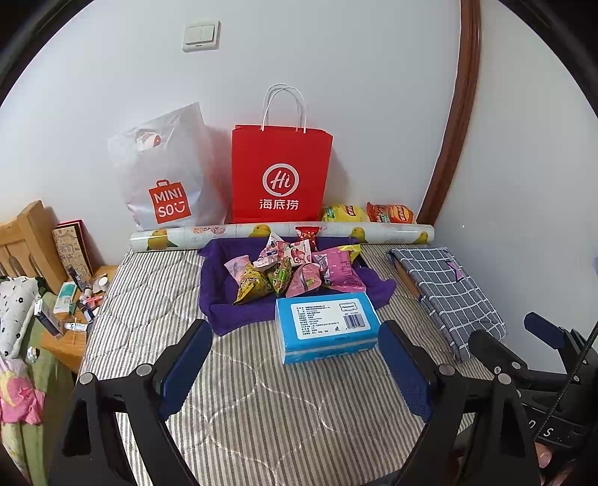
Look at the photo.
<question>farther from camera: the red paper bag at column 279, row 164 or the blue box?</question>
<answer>the red paper bag</answer>
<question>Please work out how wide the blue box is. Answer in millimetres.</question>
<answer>~98 millimetres</answer>
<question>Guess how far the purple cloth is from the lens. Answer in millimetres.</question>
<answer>~418 millimetres</answer>
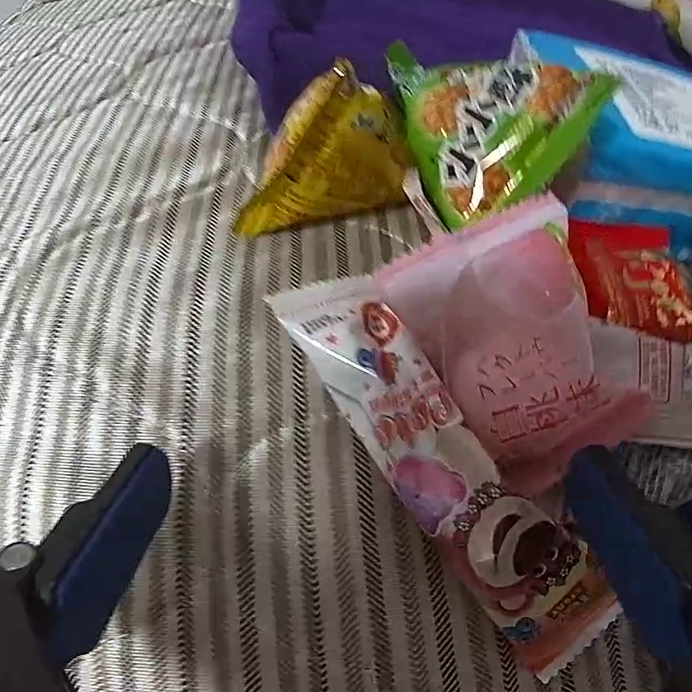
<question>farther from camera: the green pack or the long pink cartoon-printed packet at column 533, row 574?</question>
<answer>the green pack</answer>
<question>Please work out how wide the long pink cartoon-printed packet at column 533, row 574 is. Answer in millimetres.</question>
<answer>~23 millimetres</answer>
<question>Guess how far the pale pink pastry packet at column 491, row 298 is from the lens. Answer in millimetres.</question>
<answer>~121 millimetres</answer>
